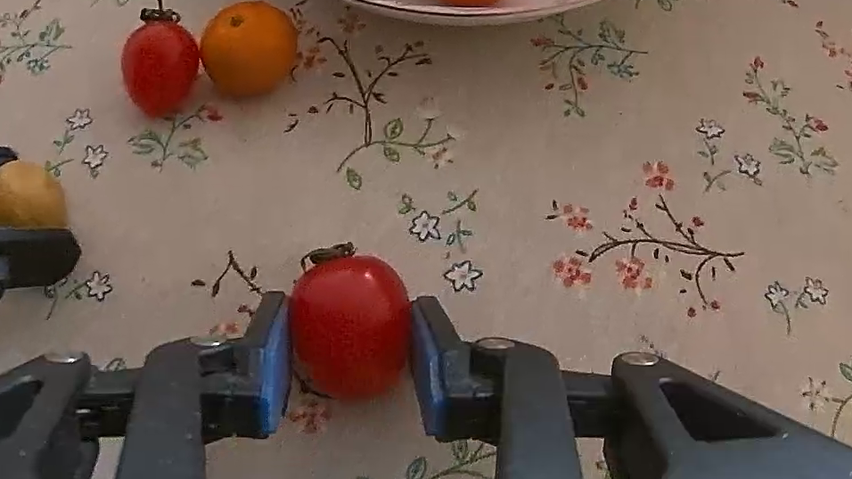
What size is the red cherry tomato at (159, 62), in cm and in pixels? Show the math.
Real size ≈ 2.9 cm
Endpoints: (137, 104), (180, 24)
Size in the image = √((180 - 137)² + (104 - 24)²) = 91 px
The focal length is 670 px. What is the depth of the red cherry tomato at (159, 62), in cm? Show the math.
Distance from the camera = focal length × real size / size in the image = 670 × 2.9 / 91 = 21.4 cm
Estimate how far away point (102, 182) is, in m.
0.201
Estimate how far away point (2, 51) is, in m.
0.239
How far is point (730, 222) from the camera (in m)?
0.176
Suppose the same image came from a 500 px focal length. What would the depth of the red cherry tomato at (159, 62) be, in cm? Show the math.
Distance from the camera = focal length × real size / size in the image = 500 × 2.9 / 91 = 15.9 cm
